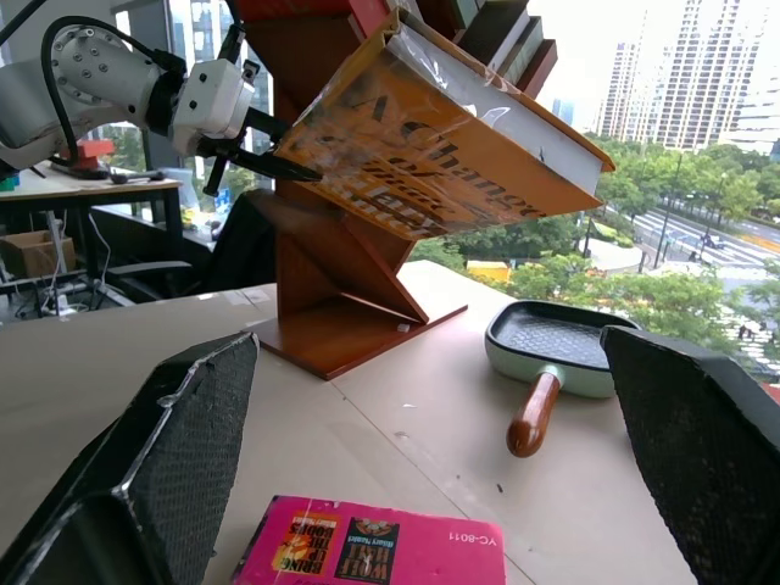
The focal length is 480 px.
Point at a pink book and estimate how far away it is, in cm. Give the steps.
Position in the image: (310, 541)
Edges: (252, 540), (502, 540)
Size in the image = 502 - 252 = 250 px
Real size ≈ 14.8 cm
Distance from the camera = focal length × real size / size in the image = 480 × 14.8 / 250 = 28.4 cm
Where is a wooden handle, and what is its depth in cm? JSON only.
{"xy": [527, 432], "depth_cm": 36.7}
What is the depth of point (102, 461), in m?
0.059
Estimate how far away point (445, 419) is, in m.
0.445
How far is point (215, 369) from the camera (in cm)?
8.1
